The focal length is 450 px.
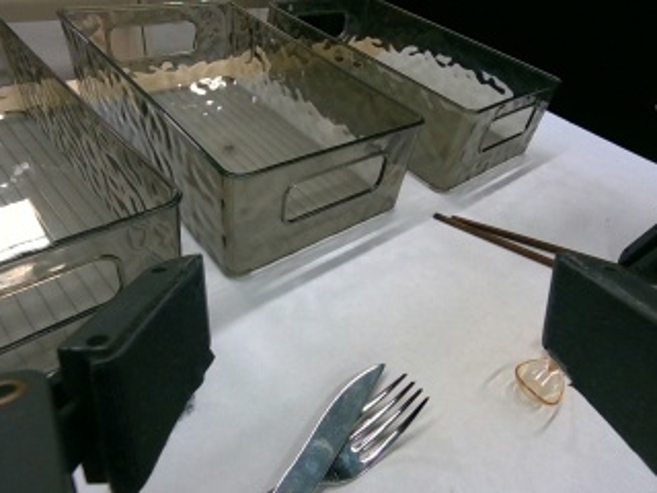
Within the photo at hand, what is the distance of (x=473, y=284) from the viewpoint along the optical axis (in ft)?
0.988

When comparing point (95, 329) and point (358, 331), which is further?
point (358, 331)

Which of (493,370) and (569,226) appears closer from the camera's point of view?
(493,370)

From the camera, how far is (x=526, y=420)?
0.230m

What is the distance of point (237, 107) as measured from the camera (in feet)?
1.416

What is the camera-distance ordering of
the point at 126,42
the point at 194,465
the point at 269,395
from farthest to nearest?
the point at 126,42 → the point at 269,395 → the point at 194,465

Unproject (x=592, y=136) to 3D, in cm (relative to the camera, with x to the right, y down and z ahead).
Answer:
(30.8, -12.8, 50.7)

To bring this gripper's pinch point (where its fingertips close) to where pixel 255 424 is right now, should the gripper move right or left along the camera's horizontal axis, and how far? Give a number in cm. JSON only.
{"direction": "left", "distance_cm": 4.7}

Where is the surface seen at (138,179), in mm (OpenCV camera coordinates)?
(-99, -35, 235)

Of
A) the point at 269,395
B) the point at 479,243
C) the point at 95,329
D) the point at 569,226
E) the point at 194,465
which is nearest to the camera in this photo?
the point at 95,329

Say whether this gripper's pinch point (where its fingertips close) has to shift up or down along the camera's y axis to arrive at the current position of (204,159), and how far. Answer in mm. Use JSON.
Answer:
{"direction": "up", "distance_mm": 53}

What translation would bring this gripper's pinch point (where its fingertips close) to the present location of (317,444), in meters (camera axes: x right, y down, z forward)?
(-0.018, 0.082, 0.088)

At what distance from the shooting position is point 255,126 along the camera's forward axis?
41.1cm

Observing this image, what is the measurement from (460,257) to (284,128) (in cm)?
20.3

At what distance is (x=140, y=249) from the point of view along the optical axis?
204 millimetres

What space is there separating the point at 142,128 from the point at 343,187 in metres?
0.151

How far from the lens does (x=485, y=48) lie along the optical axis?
1.485ft

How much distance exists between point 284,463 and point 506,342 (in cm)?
15.0

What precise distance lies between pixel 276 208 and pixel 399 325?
100 millimetres

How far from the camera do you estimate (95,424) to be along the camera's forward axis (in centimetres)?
6.5

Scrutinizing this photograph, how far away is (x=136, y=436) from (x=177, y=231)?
15.6 centimetres

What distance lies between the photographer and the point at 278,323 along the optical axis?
0.255m

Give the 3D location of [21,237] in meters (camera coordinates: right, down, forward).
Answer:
(-0.184, -0.006, 0.271)

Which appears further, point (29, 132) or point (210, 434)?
point (29, 132)

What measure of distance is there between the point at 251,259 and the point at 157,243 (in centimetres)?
7.1

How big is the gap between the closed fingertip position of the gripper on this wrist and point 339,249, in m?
0.195

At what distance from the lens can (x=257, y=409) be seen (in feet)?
0.707
